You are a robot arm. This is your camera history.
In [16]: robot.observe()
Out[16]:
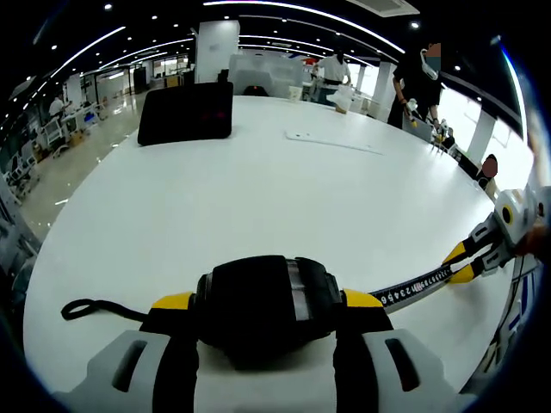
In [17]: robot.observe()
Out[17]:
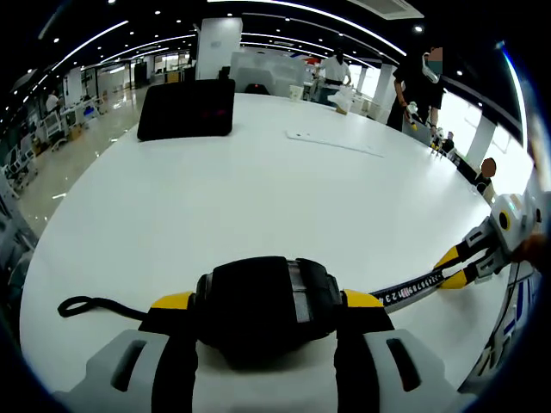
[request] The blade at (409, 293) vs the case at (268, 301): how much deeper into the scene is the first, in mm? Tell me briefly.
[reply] About 82 mm further away.
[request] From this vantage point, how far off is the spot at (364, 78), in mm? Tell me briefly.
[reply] 4527 mm from the camera.
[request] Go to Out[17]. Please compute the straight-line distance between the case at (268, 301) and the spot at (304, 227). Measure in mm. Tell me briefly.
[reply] Around 152 mm.
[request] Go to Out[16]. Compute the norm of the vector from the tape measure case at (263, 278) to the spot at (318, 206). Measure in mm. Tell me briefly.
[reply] Roughly 187 mm.
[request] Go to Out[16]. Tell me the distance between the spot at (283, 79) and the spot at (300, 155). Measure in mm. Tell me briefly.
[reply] Close to 837 mm.
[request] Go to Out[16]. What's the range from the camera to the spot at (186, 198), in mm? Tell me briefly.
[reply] Approximately 227 mm.
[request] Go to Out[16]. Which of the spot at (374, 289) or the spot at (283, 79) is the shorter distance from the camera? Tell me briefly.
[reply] The spot at (374, 289).
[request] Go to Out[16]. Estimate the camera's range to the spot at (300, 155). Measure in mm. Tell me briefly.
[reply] About 349 mm.
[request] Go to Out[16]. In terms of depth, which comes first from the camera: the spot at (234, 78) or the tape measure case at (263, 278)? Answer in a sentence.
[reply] I'd say the tape measure case at (263, 278).
